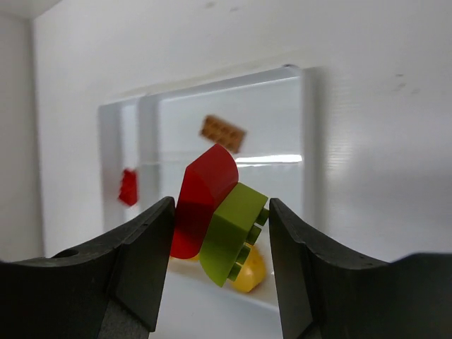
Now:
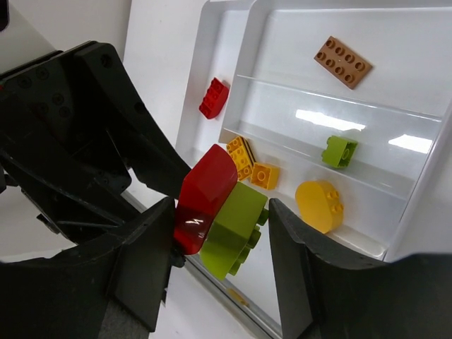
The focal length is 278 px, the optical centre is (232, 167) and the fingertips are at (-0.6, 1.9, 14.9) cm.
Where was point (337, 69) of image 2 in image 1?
[219, 140]
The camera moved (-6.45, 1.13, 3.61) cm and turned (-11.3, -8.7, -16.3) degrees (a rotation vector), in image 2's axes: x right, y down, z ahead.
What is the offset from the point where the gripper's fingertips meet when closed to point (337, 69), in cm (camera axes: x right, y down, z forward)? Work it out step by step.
Same point in image 1: (219, 140)
Lens distortion: small
With the camera's turn undone = (219, 140) rotated by (11.3, 8.7, 16.3) degrees = (278, 87)
Shift in x = 278 − 337 = -59 px
Pixels from centre = 278 − 232 = 46 px
Depth = (focal length × move right − pixels from centre × move ahead) / shift = (278 × (-6.45) − 46 × 3.61) / (-59) = (-1793.1 − 166.06) / (-59) = -1959.16 / (-59) = 33.2 cm
Right of the camera ≈ 12.7 cm
Down from the camera ≈ -11.8 cm
Offset = (right, down, depth) − fingertips = (12.7, -11.8, 33.2) − (-0.6, 1.9, 14.9) = (13.3, -13.7, 18.3) cm
Between the fingers? no
